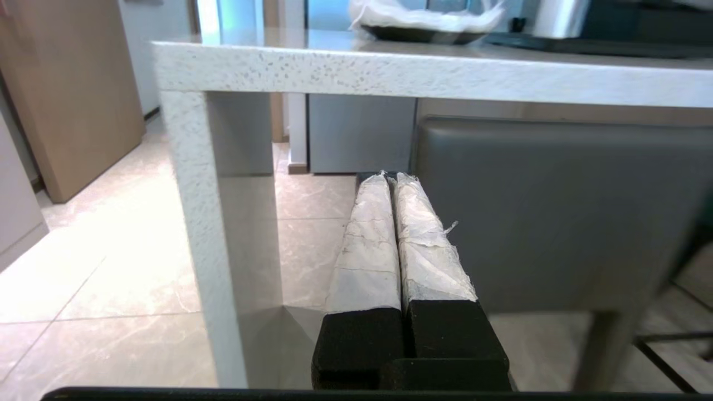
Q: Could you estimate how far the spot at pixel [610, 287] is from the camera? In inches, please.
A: It's about 19.2 inches away.
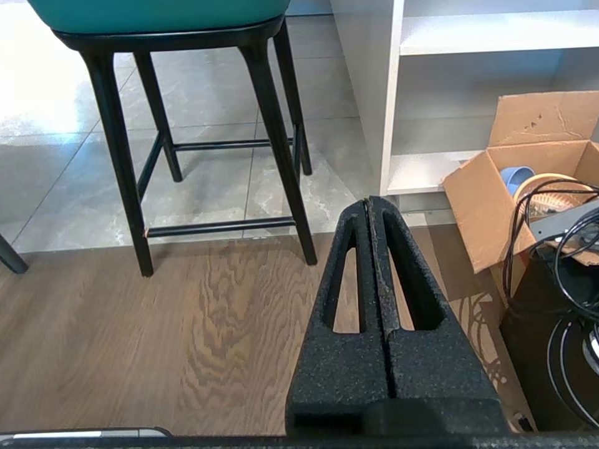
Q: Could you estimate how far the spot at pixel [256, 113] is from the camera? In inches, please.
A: It's about 62.4 inches away.
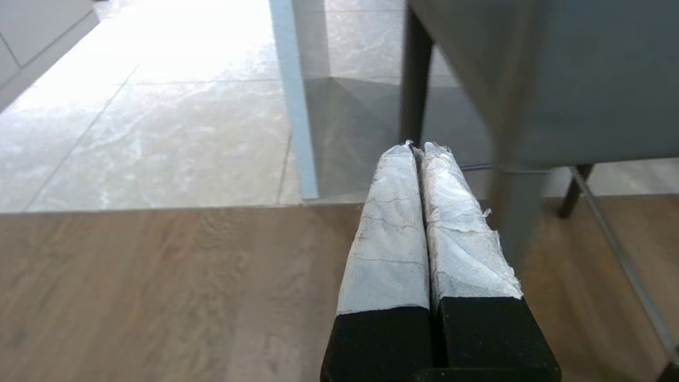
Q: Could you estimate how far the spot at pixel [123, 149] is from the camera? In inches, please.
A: It's about 51.1 inches away.
